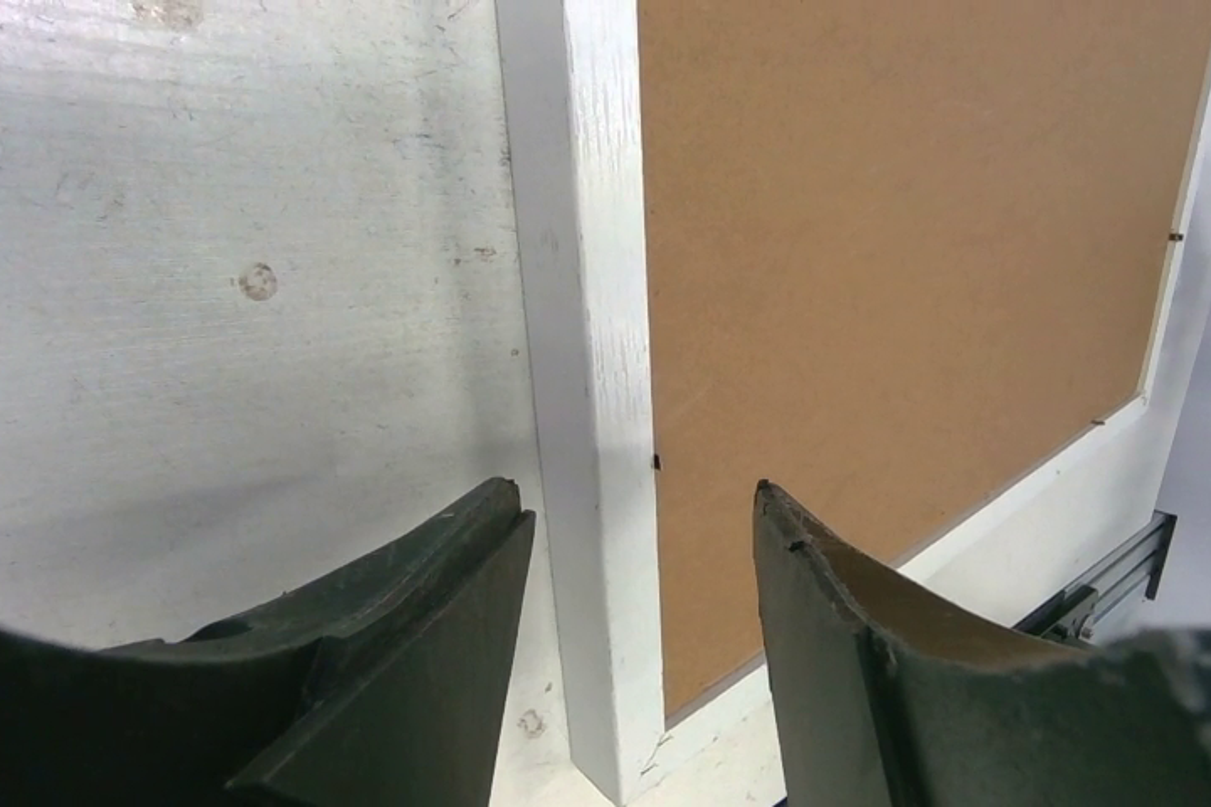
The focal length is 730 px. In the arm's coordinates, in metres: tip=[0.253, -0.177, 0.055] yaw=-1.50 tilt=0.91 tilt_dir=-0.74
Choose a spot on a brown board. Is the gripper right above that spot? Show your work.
Brown board: at (914, 152)
Spot straight below the gripper: (513, 436)
Error right in the image ≈ 0.135 m
Error up in the image ≈ 0.070 m
Image right, in the arm's axes = (cos(yaw), sin(yaw)) = (cos(-1.50), sin(-1.50)) = (0.071, -0.997)
Image up, in the arm's axes = (-sin(yaw), cos(yaw)) = (0.997, 0.071)
Move = error right · image right + error up · image up = 0.135 · (0.071, -0.997) + 0.070 · (0.997, 0.071) = (0.079, -0.130) m
Target = tip + move = (0.253, -0.177) + (0.079, -0.130) = (0.332, -0.307) m
Length of the move = √(0.079² + (-0.130)²) = 0.152 m
Lined up (within 0.02 m)? 0.152 ≥ 0.02, so no
